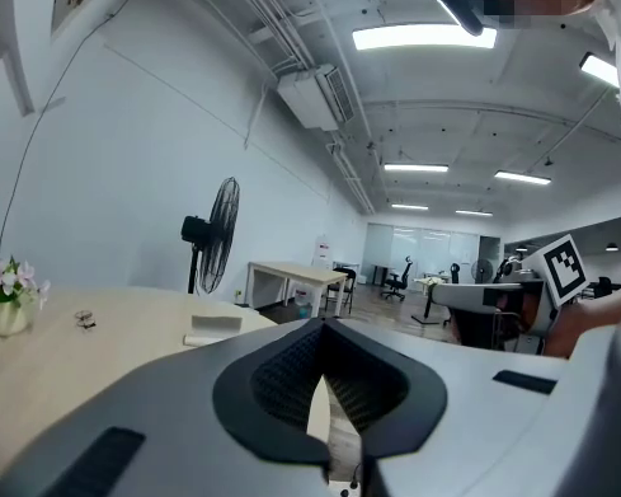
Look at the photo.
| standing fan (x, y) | (216,239) |
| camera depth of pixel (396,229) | 5.51 m |
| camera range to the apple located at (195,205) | not visible |
